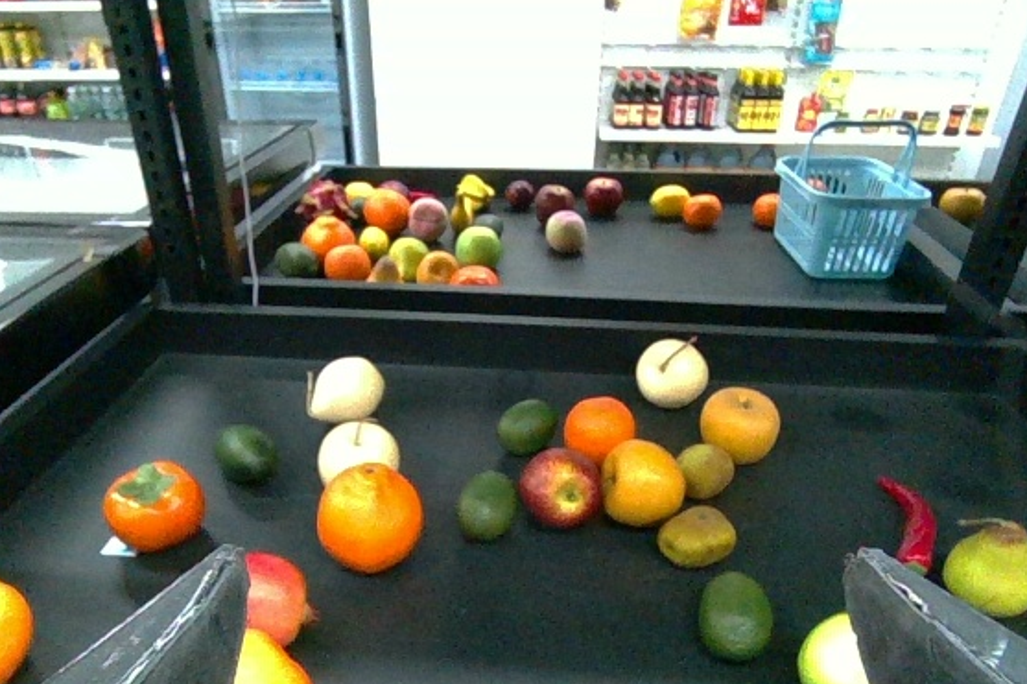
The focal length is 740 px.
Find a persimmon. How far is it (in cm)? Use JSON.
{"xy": [150, 504], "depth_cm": 69.1}
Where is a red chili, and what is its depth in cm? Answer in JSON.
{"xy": [917, 530], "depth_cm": 75.9}
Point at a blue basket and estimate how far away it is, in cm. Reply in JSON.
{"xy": [847, 212], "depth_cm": 151.1}
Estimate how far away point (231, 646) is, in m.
0.095
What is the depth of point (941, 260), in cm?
142.9
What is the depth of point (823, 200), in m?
1.498
